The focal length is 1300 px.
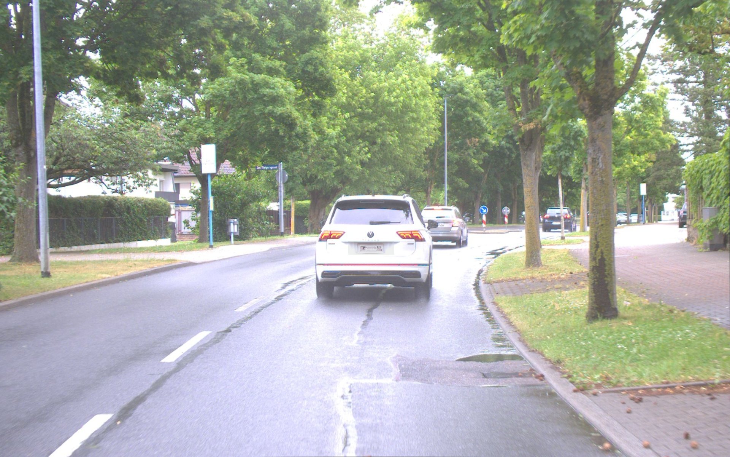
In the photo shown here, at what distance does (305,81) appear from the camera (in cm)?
4906

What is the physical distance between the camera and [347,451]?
26.9 feet

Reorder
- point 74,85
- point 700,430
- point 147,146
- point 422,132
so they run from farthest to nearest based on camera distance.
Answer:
point 422,132
point 147,146
point 74,85
point 700,430

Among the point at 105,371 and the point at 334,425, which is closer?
the point at 334,425

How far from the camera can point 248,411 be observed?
9.73 metres

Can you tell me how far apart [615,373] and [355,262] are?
8.55 meters

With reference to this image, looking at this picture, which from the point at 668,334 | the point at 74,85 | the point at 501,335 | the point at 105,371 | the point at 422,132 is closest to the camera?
the point at 105,371

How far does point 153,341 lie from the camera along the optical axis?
47.7ft

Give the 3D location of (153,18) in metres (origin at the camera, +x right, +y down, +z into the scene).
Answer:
(-4.77, -4.65, 29.76)

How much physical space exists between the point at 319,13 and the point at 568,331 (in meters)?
34.1

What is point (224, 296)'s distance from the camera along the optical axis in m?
21.7

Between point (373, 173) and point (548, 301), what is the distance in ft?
191

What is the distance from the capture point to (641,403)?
33.0 ft

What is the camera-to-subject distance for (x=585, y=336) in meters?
14.1

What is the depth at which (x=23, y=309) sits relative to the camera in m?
18.2

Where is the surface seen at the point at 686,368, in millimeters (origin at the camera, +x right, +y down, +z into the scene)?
(2790, 1231, 11206)

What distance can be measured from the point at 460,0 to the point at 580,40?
1244cm

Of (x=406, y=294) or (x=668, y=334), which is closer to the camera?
(x=668, y=334)

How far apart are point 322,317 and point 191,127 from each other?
27654 millimetres

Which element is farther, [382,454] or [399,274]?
[399,274]

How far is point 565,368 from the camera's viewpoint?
39.8 ft

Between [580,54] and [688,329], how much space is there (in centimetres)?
309

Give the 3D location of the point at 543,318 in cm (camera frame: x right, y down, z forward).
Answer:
(236, 122, 1697)
